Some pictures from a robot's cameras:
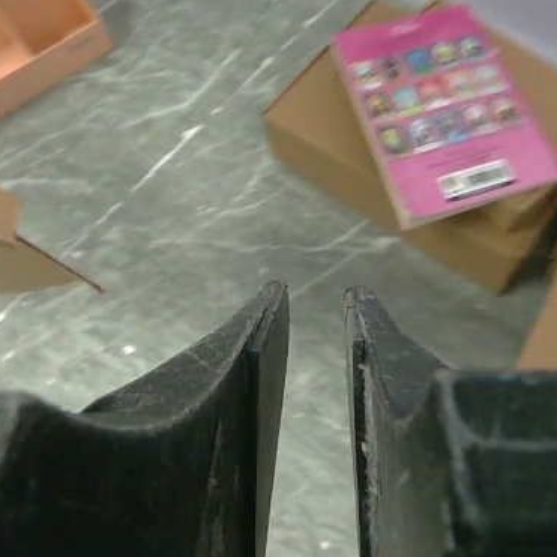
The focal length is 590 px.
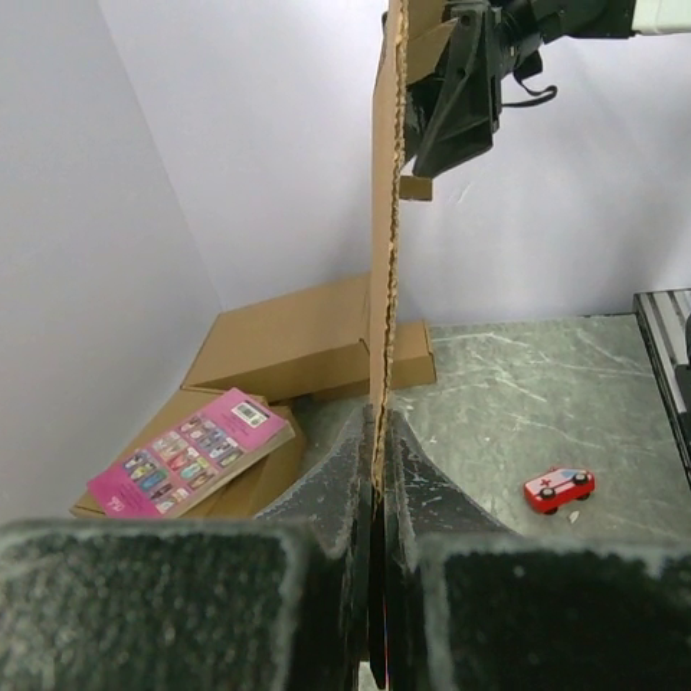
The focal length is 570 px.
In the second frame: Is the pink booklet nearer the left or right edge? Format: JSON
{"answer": "left"}
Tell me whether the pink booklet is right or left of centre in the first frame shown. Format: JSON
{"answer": "right"}
